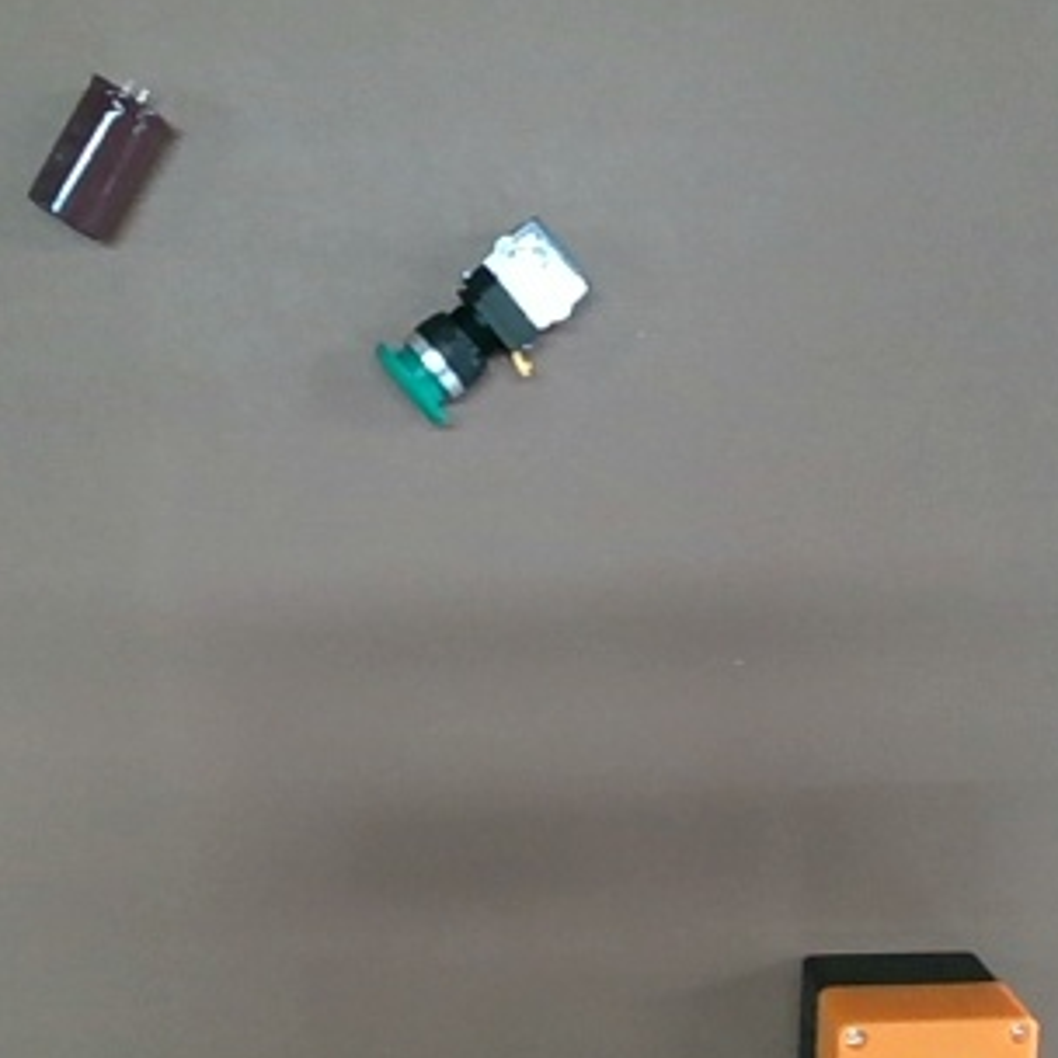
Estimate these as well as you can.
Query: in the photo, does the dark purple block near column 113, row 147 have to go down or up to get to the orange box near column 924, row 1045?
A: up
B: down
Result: B
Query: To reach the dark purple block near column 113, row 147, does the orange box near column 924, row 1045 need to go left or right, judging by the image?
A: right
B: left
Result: B
